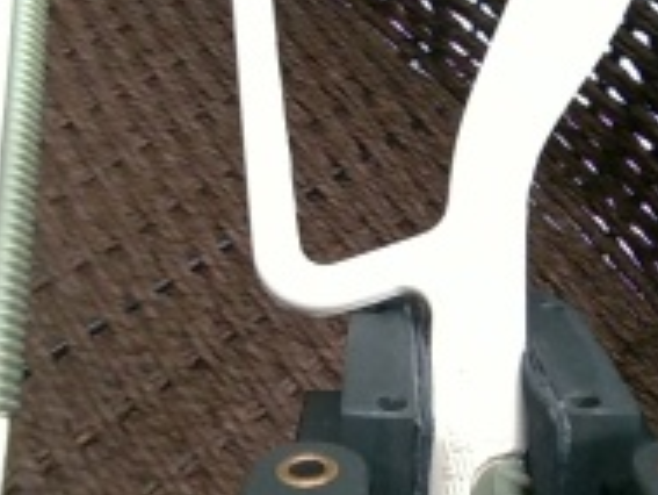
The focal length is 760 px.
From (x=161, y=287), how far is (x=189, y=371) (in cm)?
3.0

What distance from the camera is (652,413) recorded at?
0.736 ft

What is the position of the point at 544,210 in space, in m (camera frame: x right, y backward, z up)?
(0.075, -0.261, 0.012)

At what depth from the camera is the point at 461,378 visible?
8.8cm

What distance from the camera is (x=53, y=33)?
0.976 ft

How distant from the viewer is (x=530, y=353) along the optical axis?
8.8cm

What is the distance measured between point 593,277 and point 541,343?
0.561 ft

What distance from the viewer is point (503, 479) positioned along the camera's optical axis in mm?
82

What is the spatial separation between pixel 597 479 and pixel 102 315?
191 millimetres

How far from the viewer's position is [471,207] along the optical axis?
0.09 m

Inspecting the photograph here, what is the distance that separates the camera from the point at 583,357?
8.6 centimetres

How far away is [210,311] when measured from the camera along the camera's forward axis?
9.47 inches

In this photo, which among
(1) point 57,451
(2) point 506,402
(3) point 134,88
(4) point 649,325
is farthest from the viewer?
(3) point 134,88

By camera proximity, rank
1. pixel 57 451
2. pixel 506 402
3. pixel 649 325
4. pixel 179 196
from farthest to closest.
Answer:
pixel 179 196
pixel 649 325
pixel 57 451
pixel 506 402

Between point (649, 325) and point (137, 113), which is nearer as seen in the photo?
point (649, 325)

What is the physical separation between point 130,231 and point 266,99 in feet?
0.34

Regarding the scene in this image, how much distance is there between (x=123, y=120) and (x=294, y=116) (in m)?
0.06

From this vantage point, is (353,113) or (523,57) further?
(353,113)

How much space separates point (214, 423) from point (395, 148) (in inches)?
4.55

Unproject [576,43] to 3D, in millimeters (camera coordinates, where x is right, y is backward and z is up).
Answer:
(29, -88, 24)

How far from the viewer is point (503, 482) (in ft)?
0.27

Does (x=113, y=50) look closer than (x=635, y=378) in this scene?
No

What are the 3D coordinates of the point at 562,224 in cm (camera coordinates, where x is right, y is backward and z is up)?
(8.1, -25.8, 0.8)
